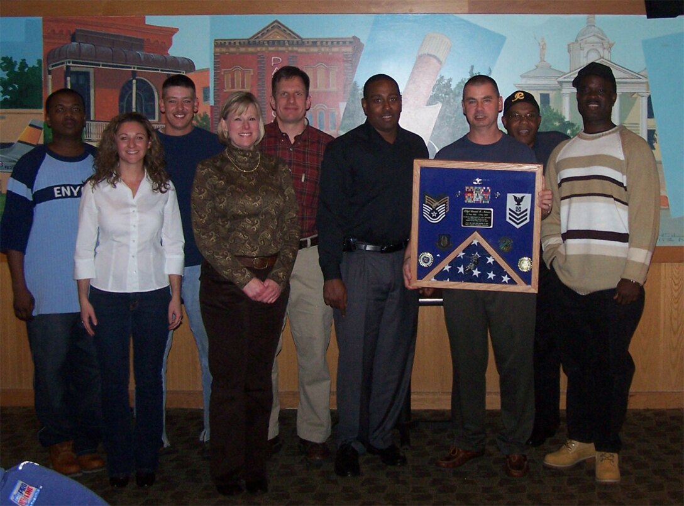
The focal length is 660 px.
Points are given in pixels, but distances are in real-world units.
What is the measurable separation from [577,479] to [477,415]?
1.91 feet

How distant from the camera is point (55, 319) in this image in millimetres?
3357

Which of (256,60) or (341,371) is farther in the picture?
(256,60)

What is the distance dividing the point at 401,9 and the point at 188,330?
99.8 inches

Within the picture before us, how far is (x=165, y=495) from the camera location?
318 cm

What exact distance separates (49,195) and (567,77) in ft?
10.5

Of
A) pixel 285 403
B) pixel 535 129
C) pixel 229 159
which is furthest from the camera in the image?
pixel 285 403

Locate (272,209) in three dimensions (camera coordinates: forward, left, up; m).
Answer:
(3.04, 0.32, 0.20)

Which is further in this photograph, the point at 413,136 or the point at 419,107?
the point at 419,107

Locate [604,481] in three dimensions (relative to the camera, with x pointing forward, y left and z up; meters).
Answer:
(3.28, -1.31, -1.14)

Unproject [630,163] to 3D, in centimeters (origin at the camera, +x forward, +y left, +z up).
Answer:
(316, -139, 43)

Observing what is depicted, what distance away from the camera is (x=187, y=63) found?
168 inches

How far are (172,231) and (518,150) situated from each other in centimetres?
178

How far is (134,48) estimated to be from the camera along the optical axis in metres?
4.29

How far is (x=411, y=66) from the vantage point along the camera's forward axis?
4.27 metres

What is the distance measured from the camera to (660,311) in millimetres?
4340

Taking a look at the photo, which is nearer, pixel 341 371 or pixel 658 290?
pixel 341 371

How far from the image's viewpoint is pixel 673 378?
14.4 feet

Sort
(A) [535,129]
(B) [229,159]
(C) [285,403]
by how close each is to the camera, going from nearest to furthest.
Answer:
(B) [229,159] → (A) [535,129] → (C) [285,403]

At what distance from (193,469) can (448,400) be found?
5.93 ft

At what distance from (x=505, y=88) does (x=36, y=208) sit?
2.90 metres

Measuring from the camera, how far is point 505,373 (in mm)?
3359

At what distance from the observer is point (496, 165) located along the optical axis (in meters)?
3.21
